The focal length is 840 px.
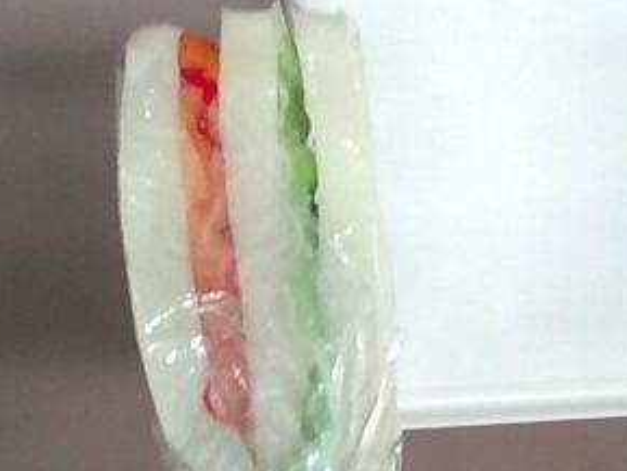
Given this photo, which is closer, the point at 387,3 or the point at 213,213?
the point at 213,213

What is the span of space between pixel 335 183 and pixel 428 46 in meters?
0.261

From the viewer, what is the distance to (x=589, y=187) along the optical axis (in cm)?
42.3

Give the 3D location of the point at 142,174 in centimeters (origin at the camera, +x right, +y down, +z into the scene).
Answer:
(-3.1, -1.1, 15.7)

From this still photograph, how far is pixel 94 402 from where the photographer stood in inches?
18.25

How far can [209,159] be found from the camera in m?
0.158

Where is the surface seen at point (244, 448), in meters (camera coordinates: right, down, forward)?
(-0.011, 0.034, 0.135)

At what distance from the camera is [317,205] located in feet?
0.499

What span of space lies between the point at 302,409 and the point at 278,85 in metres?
0.065

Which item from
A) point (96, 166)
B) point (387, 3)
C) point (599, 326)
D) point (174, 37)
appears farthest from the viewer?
point (599, 326)

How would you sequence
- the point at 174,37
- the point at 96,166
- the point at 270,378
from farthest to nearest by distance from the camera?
1. the point at 96,166
2. the point at 174,37
3. the point at 270,378

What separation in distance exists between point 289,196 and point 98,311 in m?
0.315

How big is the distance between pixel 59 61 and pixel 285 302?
0.970ft

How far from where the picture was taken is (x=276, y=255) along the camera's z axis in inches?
5.76

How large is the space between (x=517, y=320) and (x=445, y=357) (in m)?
0.044

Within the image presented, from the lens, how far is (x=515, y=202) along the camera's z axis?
1.393 feet

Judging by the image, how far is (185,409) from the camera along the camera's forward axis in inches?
5.45

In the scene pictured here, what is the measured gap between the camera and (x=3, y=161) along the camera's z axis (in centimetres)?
41.6

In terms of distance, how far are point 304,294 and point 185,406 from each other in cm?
2.7

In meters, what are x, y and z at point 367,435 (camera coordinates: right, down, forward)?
(0.010, 0.035, 0.146)

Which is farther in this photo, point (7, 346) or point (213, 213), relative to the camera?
point (7, 346)

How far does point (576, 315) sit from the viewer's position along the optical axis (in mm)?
448
